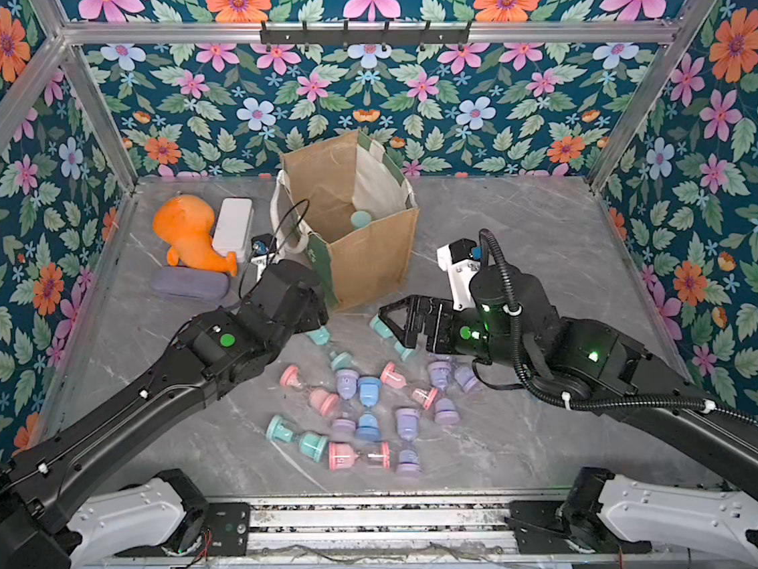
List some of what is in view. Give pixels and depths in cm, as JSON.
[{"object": "teal hourglass near bag", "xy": [340, 361], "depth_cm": 89.4}, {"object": "purple hourglass", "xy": [346, 379], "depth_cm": 87.0}, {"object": "white rectangular box", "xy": [235, 217], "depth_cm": 108.6}, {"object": "black hook rail", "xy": [427, 37], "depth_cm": 93.4}, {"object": "blue hourglass", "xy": [368, 387], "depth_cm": 87.7}, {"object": "orange plush toy", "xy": [184, 223], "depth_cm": 105.2}]
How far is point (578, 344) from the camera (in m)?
0.49
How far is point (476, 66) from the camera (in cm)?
103.1
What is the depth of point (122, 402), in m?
0.47
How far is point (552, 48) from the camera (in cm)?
100.2
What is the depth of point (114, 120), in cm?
113.1
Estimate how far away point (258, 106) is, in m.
1.10
